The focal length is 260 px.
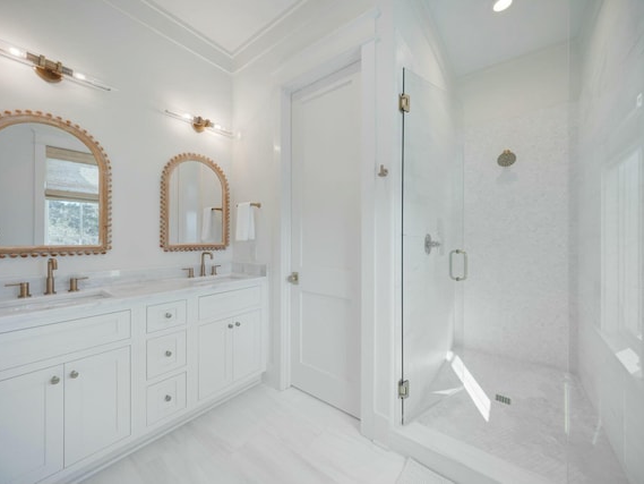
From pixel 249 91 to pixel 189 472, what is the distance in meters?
2.63

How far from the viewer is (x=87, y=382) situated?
121cm

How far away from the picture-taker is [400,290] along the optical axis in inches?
58.5

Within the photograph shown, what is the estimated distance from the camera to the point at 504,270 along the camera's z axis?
2323 mm

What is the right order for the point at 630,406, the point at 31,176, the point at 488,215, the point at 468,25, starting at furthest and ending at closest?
the point at 488,215
the point at 468,25
the point at 31,176
the point at 630,406

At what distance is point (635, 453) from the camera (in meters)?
1.06

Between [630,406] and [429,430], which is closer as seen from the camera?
[630,406]

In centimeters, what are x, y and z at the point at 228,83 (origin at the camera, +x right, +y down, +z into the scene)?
(-86, -145, 237)

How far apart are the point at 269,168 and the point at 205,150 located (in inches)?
25.1

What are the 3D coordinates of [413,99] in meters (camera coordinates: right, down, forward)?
(0.55, -0.85, 1.55)

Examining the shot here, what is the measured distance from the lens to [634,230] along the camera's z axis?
105 centimetres

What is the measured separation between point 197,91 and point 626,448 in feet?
11.0

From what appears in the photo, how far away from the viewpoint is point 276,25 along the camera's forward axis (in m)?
1.99

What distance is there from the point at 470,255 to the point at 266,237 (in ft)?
6.19

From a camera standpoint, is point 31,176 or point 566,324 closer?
point 31,176

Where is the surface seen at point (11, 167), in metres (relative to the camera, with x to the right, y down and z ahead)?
(-1.66, -0.40, 1.38)

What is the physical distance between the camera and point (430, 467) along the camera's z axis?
4.29 feet

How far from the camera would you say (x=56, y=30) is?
1.51 m

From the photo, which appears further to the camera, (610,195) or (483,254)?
(483,254)

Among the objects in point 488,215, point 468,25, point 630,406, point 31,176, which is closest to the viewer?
point 630,406

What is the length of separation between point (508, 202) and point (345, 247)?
1605 mm

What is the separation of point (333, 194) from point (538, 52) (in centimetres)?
209

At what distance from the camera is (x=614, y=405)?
1288 millimetres
